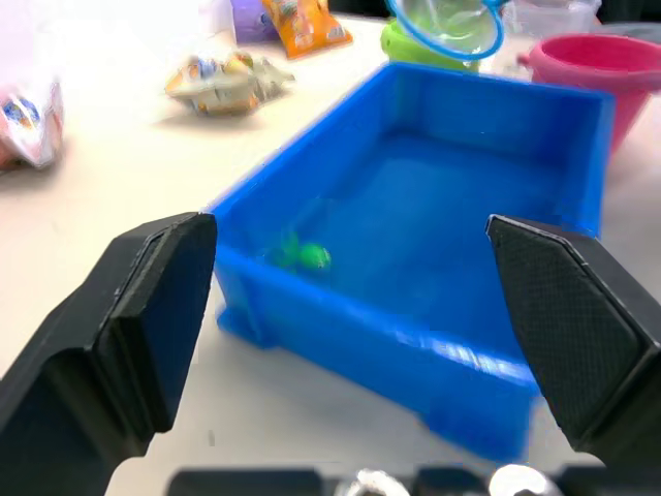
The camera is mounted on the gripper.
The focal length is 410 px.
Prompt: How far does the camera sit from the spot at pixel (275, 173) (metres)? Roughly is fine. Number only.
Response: 0.24

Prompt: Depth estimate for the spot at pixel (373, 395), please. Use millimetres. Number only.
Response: 200

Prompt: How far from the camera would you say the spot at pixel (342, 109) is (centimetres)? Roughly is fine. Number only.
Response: 30

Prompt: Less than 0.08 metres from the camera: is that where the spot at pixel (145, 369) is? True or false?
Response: True

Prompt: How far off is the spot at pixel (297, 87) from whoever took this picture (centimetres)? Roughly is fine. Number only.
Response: 53

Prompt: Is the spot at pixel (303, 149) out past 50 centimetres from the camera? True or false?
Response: False

